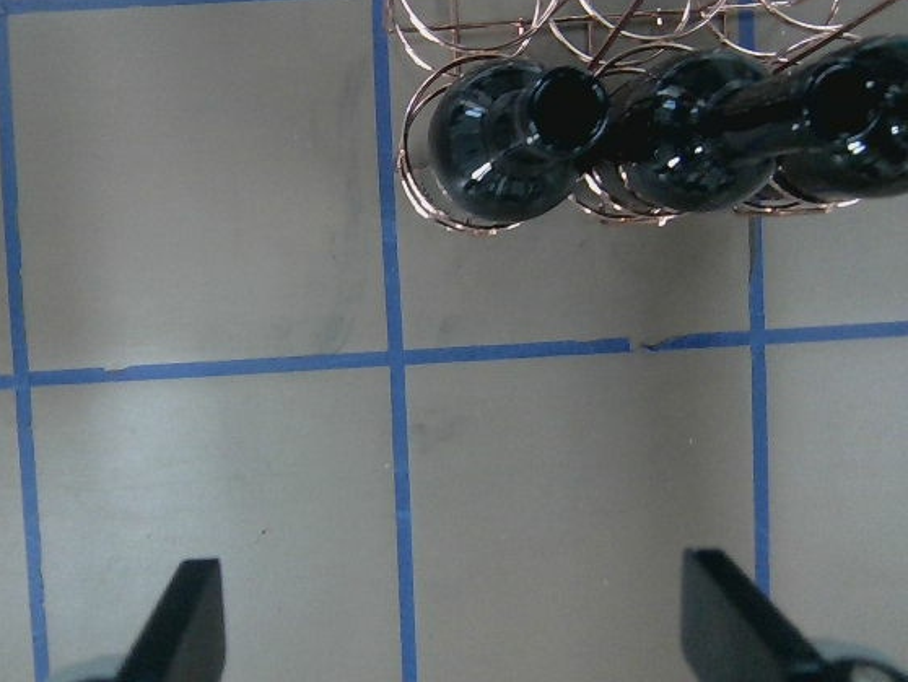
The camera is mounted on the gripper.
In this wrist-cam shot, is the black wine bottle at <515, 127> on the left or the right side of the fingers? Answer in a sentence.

The black wine bottle at <515, 127> lies to the gripper's right.

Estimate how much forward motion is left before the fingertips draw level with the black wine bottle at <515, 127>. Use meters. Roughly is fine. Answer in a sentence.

The fingertips would draw level with the black wine bottle at <515, 127> after a forward move of 0.09m.

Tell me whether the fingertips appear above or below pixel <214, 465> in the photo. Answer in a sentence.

The fingertips appear below pixel <214, 465> in the photo.

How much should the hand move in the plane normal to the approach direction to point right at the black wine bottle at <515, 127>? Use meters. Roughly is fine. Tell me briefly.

Shift 0.03m right and 0.10m up.

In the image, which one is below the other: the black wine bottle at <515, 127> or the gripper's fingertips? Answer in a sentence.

The gripper's fingertips appear below the black wine bottle at <515, 127> in the image.

